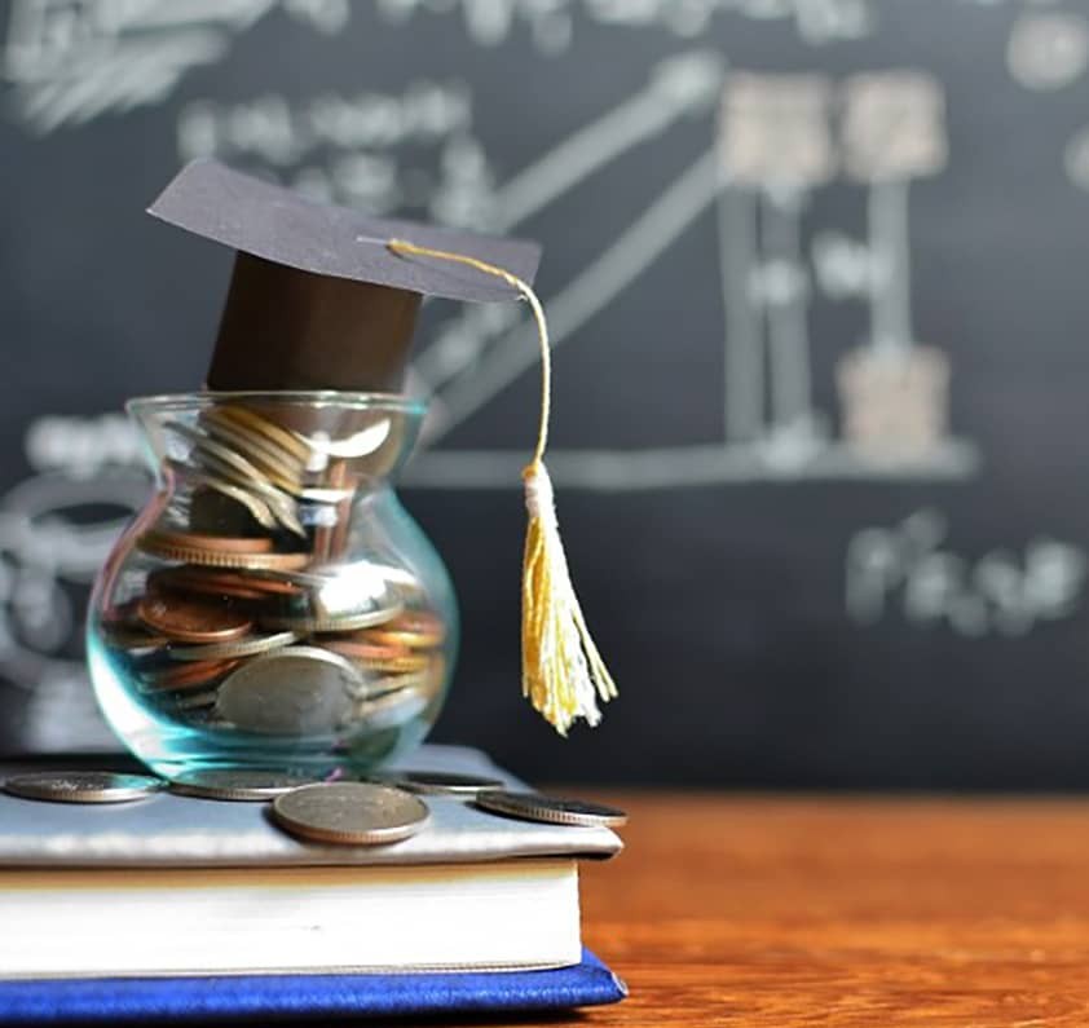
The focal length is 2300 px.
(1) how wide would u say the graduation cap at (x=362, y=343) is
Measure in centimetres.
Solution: 6 centimeters
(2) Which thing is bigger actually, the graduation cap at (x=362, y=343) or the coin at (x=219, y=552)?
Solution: The graduation cap
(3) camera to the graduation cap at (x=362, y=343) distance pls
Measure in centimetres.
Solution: 38 centimeters
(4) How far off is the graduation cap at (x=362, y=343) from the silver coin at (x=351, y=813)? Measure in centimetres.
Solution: 9 centimeters
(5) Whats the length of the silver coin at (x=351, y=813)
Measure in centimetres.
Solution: 2 centimeters
